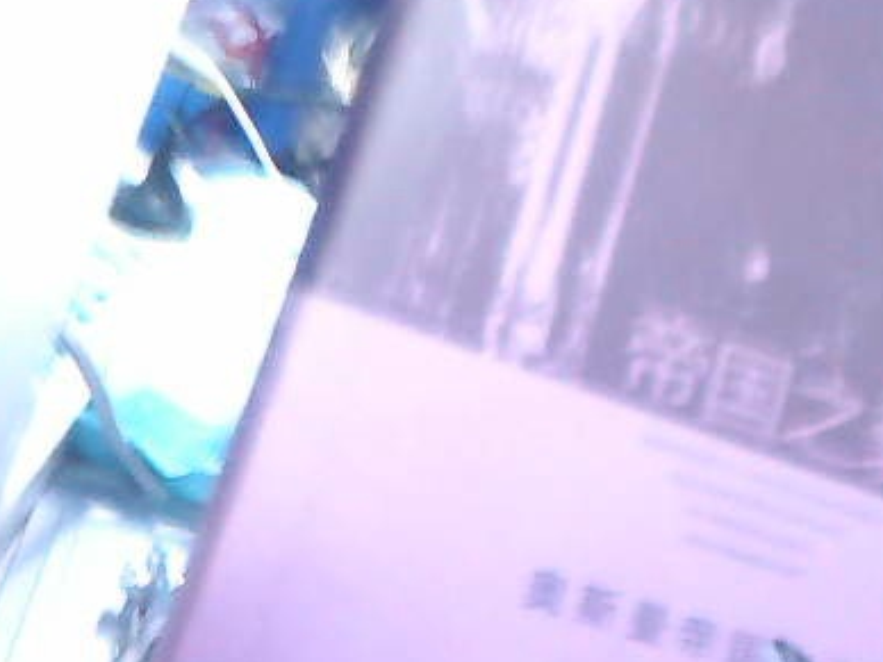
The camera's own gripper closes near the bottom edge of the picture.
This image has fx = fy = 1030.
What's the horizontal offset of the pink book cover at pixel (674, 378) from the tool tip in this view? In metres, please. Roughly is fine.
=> right: 0.04
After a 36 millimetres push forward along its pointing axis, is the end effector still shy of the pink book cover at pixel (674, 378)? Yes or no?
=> Yes
